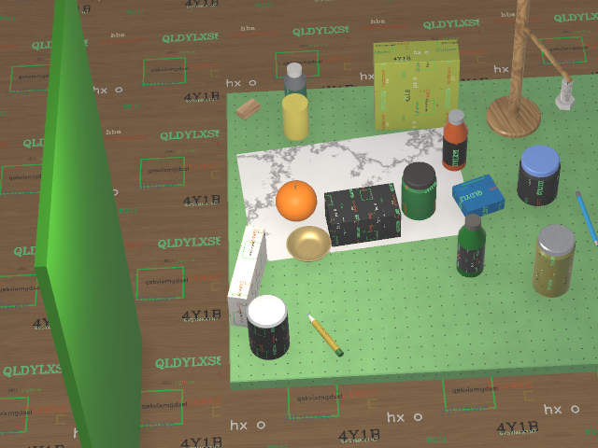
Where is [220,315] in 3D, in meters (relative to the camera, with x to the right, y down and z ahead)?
(-0.196, 0.229, 4.291)

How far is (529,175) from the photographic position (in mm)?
3259

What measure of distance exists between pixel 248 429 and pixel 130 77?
1.226 meters

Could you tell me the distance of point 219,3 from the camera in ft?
16.387

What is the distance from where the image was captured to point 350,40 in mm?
4878

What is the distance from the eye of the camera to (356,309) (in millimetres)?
3184

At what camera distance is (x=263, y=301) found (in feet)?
10.065

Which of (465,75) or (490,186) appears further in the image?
(465,75)

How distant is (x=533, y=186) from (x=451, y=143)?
0.592 ft

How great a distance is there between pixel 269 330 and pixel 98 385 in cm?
49.1

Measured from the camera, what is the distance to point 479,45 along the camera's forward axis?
15.901ft

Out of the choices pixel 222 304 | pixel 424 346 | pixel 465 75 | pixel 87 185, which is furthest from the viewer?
pixel 465 75

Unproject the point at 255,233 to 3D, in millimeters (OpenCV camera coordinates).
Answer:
(-81, 18, 3188)

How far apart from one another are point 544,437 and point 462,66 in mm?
1222

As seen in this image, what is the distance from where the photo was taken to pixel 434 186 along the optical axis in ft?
10.654

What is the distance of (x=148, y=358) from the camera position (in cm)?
421.6

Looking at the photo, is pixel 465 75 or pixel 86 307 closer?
pixel 86 307

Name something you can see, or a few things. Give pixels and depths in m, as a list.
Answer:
- bottle [455, 141]: 3.316 m
